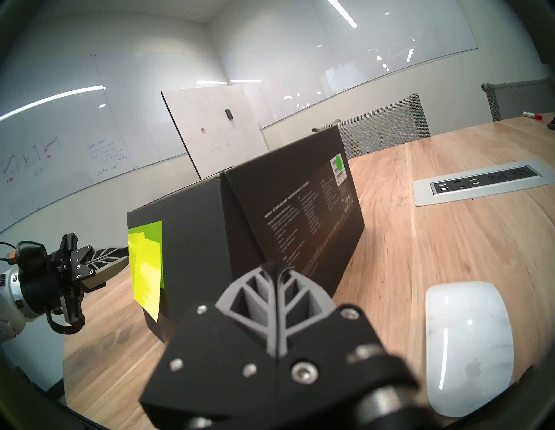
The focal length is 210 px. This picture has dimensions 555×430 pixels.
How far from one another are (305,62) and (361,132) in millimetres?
2001

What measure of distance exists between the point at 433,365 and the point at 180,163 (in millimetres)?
2414

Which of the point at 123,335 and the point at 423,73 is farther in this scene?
the point at 423,73

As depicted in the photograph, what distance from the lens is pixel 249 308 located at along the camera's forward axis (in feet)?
0.296

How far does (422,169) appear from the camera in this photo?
43.9 cm

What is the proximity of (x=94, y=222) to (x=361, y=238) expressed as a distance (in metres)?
2.004

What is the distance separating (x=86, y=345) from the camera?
0.269 metres

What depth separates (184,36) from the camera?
2.395m

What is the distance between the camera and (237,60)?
2.733m

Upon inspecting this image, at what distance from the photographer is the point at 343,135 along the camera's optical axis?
0.983 meters

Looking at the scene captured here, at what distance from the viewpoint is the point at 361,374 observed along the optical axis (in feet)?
0.148

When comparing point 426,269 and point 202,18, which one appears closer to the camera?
point 426,269

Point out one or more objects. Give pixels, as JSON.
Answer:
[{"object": "mouse", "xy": [468, 345]}]

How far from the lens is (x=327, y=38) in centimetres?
212.1

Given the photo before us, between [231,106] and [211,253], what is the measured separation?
2.765 meters

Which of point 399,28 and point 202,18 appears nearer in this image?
point 399,28

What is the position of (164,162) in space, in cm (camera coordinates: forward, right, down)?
(203.1, -110.9, -46.7)

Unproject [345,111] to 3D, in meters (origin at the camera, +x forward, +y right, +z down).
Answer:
(2.400, 0.832, -1.158)
